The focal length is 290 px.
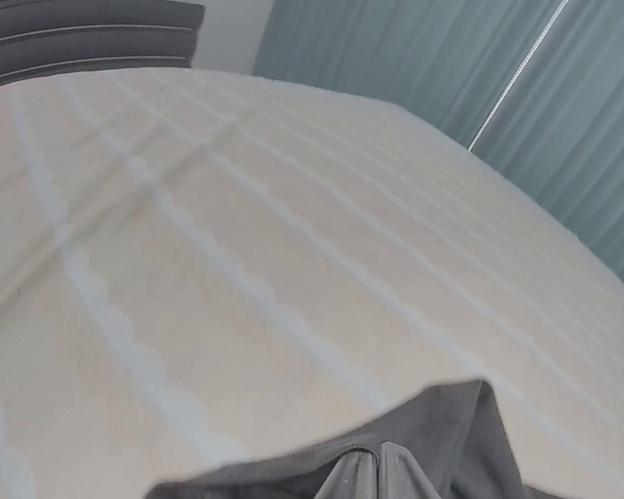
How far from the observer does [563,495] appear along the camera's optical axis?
4.02 inches

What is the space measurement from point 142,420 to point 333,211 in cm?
22.2

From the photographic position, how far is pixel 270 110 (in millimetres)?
466

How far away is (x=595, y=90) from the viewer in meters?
0.819

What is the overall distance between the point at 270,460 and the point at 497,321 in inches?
9.05

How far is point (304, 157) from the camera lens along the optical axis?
1.170 ft

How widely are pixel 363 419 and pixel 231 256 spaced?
0.131 metres

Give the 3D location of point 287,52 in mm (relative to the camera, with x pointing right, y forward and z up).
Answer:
(-212, 1828, 1323)

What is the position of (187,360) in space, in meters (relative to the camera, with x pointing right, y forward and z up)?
(-0.063, 0.134, -0.052)

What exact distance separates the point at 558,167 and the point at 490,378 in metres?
1.398

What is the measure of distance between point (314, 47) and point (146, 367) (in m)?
2.053

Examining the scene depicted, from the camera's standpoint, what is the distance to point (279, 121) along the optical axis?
0.435m

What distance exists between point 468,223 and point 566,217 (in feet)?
3.903

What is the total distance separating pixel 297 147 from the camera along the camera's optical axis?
14.76 inches

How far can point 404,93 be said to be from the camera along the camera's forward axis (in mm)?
1438

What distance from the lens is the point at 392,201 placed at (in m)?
0.345

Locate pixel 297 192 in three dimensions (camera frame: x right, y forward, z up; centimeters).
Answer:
(-1.5, 28.5, 5.5)

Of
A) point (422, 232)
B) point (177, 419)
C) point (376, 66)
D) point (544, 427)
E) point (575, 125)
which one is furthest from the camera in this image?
point (376, 66)

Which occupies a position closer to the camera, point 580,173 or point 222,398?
point 222,398

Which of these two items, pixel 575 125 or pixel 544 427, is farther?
pixel 575 125

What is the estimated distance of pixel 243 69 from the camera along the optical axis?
79.28 inches

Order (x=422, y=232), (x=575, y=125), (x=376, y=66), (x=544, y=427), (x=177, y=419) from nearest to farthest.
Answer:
(x=177, y=419) → (x=544, y=427) → (x=422, y=232) → (x=575, y=125) → (x=376, y=66)

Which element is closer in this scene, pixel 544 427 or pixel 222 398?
pixel 222 398
